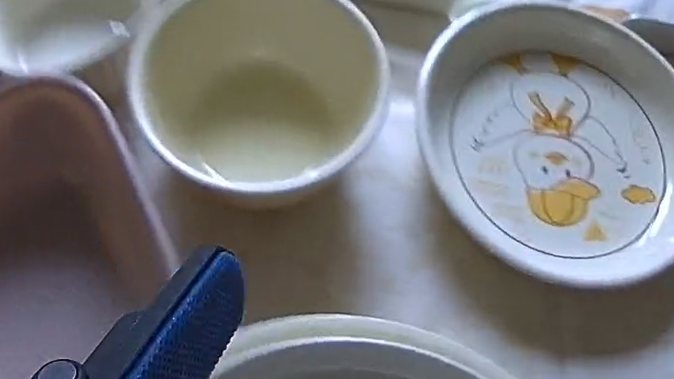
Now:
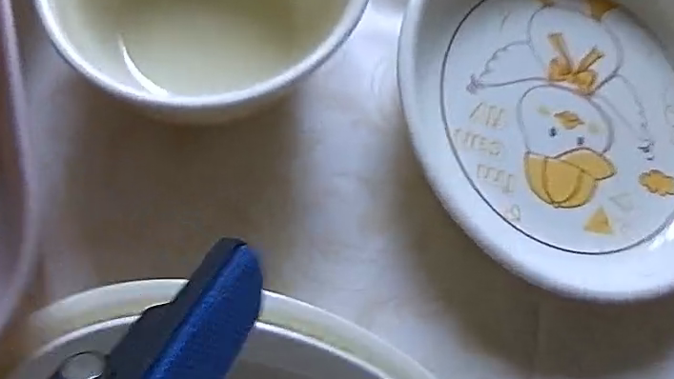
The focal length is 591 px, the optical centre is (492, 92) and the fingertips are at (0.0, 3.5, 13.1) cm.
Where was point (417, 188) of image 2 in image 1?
[449, 229]
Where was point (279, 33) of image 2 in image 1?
[321, 129]
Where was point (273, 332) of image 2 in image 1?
[367, 340]
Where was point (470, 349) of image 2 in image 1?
[512, 344]
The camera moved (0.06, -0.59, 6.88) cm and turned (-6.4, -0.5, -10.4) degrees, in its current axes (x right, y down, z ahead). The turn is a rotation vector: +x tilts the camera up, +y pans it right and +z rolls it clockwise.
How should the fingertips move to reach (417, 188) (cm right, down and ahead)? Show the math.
Match in image 1: (449, 229)
Lens distortion: small
Without the rotation = (449, 229) rotated by (6.4, 0.5, 10.4) degrees = (437, 152)
Shift in y = 152 - 188 = -36 px
Pixels from centre = 152 - 92 = 60 px
Depth = (focal length * move down - pixels from centre * move ahead) / shift = (591 * (-0.59) - 60 * 6.88) / (-36) = (-348.69 - 412.8) / (-36) = -761.49 / (-36) = 21.2 cm
Right of the camera = (x - centre x) * depth / focal length = (417 - 492) * 21.2 / 591 = -2.7 cm
Down from the camera = (y - centre y) * depth / focal length = (188 - 92) * 21.2 / 591 = 3.4 cm
Offset = (right, down, depth) - fingertips = (-2.7, 3.4, 21.2) - (0.0, 3.5, 13.1) = (-2.7, -0.1, 8.1) cm
If I closed now, would that point be between the fingertips? no
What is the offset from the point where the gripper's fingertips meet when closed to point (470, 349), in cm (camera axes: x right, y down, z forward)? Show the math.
Match in image 1: (512, 344)
Lens distortion: large, but it mostly cancels out here
Without the rotation = (512, 344) rotated by (6.4, 0.5, 10.4) degrees = (478, 270)
Shift in y = 270 - 349 = -79 px
Pixels from centre = 270 - 92 = 178 px
Depth = (focal length * move down - pixels from centre * move ahead) / shift = (591 * (-0.59) - 178 * 6.88) / (-79) = (-348.69 - 1224.64) / (-79) = -1573.33 / (-79) = 19.9 cm
Right of the camera ≈ -0.8 cm
Down from the camera ≈ 9.3 cm
Offset = (right, down, depth) - fingertips = (-0.8, 9.3, 19.9) - (0.0, 3.5, 13.1) = (-0.8, 5.8, 6.8) cm
If I closed now, would that point be between the fingertips? no
